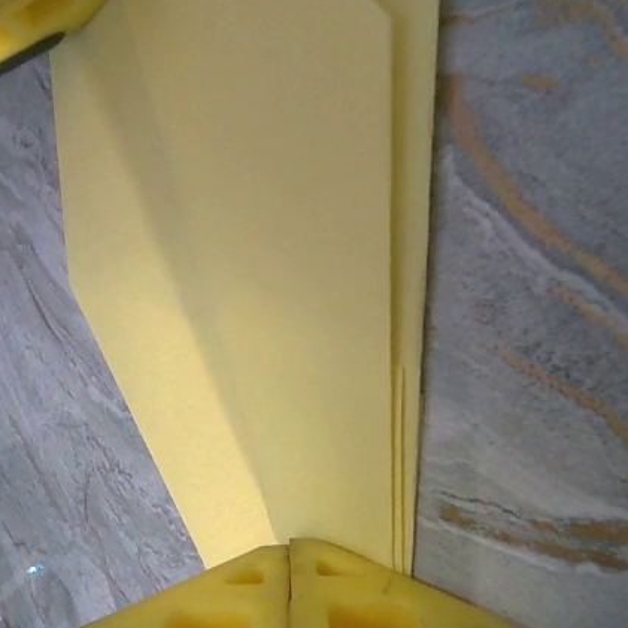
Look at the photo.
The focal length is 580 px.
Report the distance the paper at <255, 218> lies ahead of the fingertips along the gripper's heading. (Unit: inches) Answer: 0.6 in.
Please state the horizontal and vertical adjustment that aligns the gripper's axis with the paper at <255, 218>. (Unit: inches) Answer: 0.2 in to the left, then 2.1 in up.
